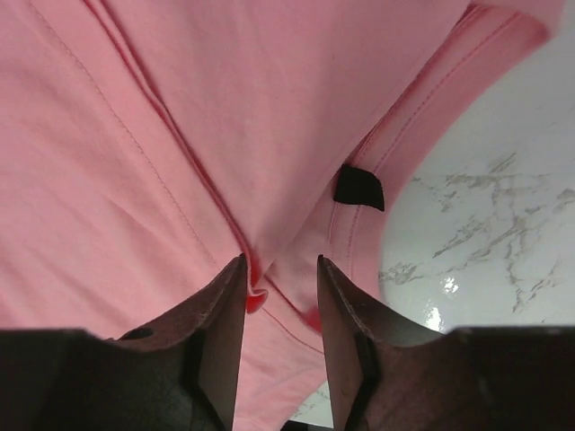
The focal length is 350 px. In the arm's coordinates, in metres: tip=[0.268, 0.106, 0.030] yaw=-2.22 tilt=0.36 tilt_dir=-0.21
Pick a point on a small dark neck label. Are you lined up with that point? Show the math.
Small dark neck label: pixel (358, 188)
Spot straight below the gripper: (285, 249)
Error right in the picture ≈ 0.029 m
Error up in the picture ≈ 0.032 m
Picture right, in the arm's axes = (cos(yaw), sin(yaw)) = (cos(-2.22), sin(-2.22)) = (-0.605, -0.797)
Picture up, in the arm's axes = (-sin(yaw), cos(yaw)) = (0.797, -0.605)
Move = error right * picture right + error up * picture up = 0.029 * (-0.605, -0.797) + 0.032 * (0.797, -0.605) = (0.008, -0.042) m
New position = tip + move = (0.268, 0.106) + (0.008, -0.042) = (0.276, 0.064) m
Distance to move = sqrt(0.008^2 + (-0.042)^2) = 0.043 m
Lined up (within 0.02 m)? 0.043 >= 0.02, so no
